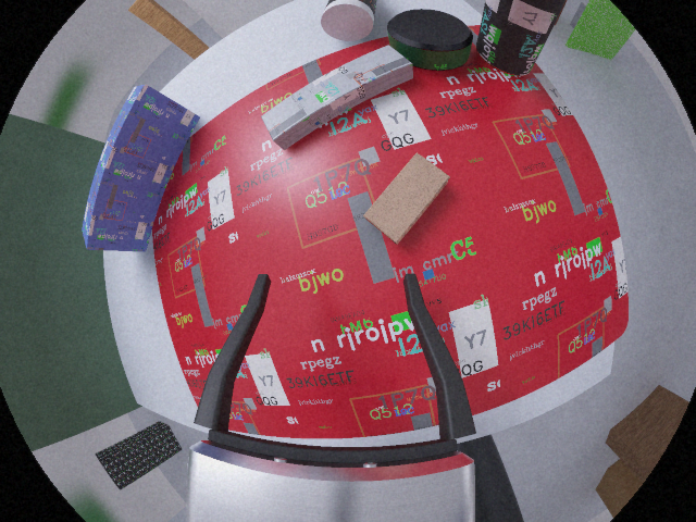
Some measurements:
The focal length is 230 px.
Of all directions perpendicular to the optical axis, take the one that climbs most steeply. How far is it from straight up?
76°.

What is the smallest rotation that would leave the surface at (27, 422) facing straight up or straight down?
90°.

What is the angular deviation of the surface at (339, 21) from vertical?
0°.

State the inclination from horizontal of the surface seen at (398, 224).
0°.

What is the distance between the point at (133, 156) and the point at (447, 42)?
358 mm.

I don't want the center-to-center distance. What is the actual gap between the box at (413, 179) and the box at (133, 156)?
281 mm.

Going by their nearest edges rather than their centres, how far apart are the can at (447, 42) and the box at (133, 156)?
259 mm.

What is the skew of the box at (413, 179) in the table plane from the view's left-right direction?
49°.

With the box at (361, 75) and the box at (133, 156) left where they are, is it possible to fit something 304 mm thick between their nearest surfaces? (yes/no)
No.

